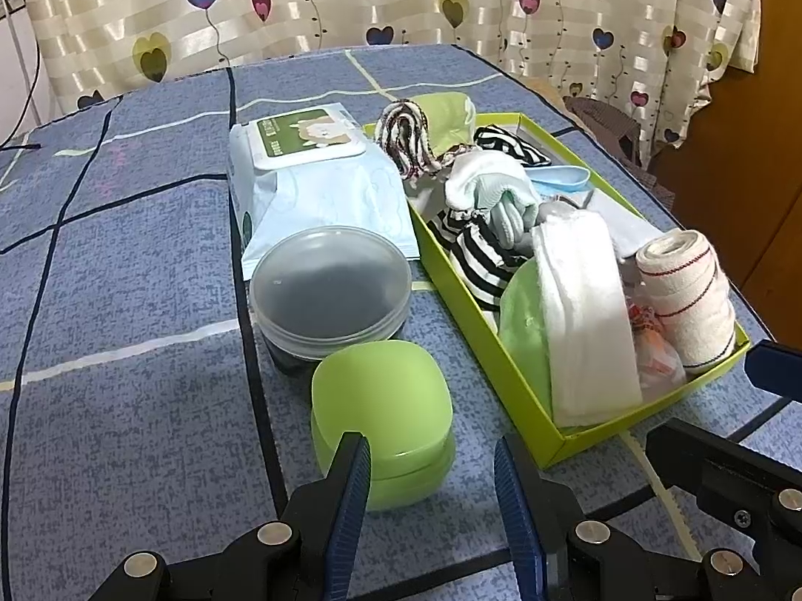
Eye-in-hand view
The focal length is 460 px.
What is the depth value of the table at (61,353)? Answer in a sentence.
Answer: The camera sees the table at (61,353) at a depth of 214 millimetres.
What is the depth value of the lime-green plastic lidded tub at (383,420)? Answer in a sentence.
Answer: The camera sees the lime-green plastic lidded tub at (383,420) at a depth of 150 millimetres.
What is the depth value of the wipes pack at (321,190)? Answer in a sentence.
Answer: The camera sees the wipes pack at (321,190) at a depth of 225 millimetres.
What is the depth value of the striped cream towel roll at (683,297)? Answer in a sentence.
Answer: The camera sees the striped cream towel roll at (683,297) at a depth of 210 millimetres.
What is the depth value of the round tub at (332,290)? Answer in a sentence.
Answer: The camera sees the round tub at (332,290) at a depth of 191 millimetres.
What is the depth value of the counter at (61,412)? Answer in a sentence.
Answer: The camera sees the counter at (61,412) at a depth of 191 millimetres.
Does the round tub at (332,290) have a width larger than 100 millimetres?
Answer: no
